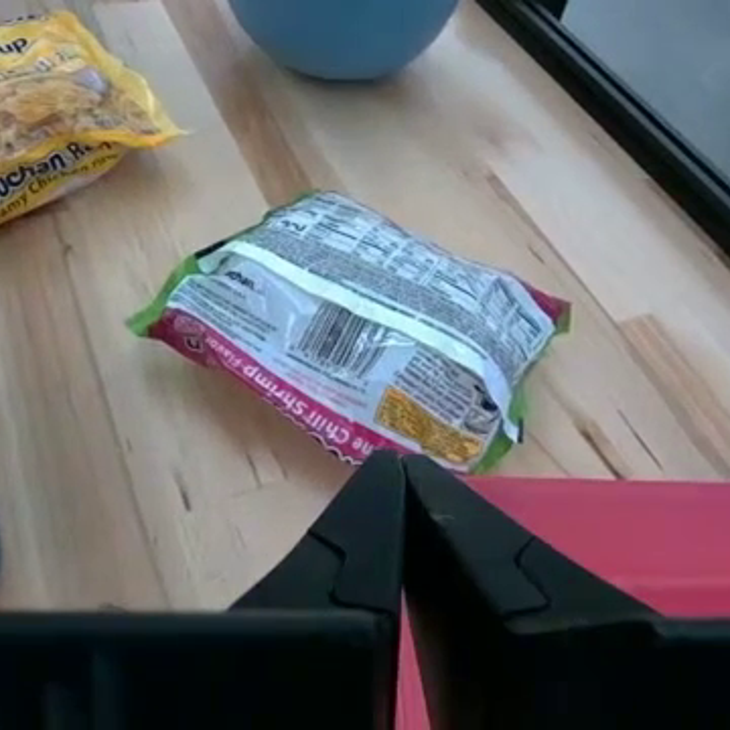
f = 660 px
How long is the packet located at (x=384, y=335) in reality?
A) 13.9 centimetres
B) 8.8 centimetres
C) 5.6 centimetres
A
